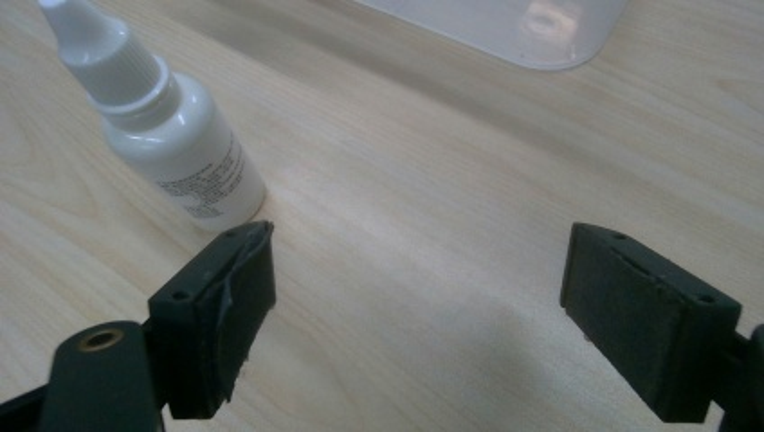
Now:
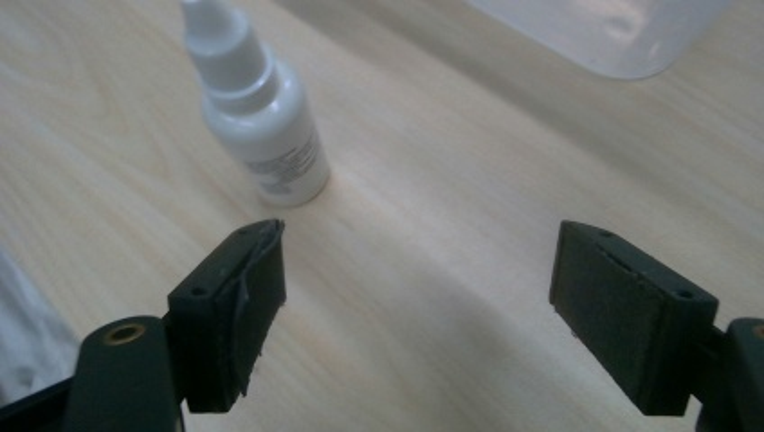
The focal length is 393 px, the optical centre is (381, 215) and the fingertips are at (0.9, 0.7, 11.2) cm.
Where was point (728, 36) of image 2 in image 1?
[647, 22]
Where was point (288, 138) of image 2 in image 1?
[201, 152]
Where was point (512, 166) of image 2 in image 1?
[453, 165]
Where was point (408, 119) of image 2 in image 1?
[343, 131]
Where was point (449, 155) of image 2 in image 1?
[388, 162]
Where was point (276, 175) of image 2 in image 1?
[197, 195]
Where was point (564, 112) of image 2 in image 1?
[499, 107]
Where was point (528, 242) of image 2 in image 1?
[477, 239]
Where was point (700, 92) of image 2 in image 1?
[628, 74]
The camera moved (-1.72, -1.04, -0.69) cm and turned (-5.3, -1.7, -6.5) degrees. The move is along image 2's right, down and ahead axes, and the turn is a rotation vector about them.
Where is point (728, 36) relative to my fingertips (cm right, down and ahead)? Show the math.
Same point in image 1: (647, 22)
Lens distortion: small
Corrected for the turn = (647, 22) rotated by (5.3, 1.7, 6.5) degrees = (702, 5)
Parallax in y = 5 - 36 = -31 px
Pixels from centre = 5 - 215 = -210 px
Depth = (focal length * move down - pixels from centre * move ahead) / parallax = (393 * (-1.04) - (-210) * (-0.69)) / (-31) = (-408.72 - 144.9) / (-31) = -553.62 / (-31) = 17.9 cm
Right of the camera ≈ 16.0 cm
Down from the camera ≈ -8.2 cm
From the fingertips = (right, down, depth) - fingertips = (16.0, -8.2, 17.9) - (0.9, 0.7, 11.2) = (15.1, -8.9, 6.7) cm
Between the fingers? no
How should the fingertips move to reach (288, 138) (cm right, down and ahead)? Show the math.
Same point in image 1: (201, 152)
Lens distortion: small
Corrected for the turn = (201, 152) rotated by (5.3, 1.7, 6.5) degrees = (222, 95)
Parallax in x = 222 - 288 = -66 px
Pixels from centre = 222 - 381 = -159 px
Depth = (focal length * move right - pixels from centre * move ahead) / parallax = (393 * (-1.72) - (-159) * (-0.69)) / (-66) = (-675.96 - 109.71) / (-66) = -785.67 / (-66) = 11.9 cm
Right of the camera = (x - centre x) * depth / focal length = (288 - 381) * 11.9 / 393 = -2.8 cm
Down from the camera = (y - centre y) * depth / focal length = (138 - 215) * 11.9 / 393 = -2.3 cm
From the fingertips = (right, down, depth) - fingertips = (-2.8, -2.3, 11.9) - (0.9, 0.7, 11.2) = (-3.7, -3.0, 0.7) cm
Between the fingers? no
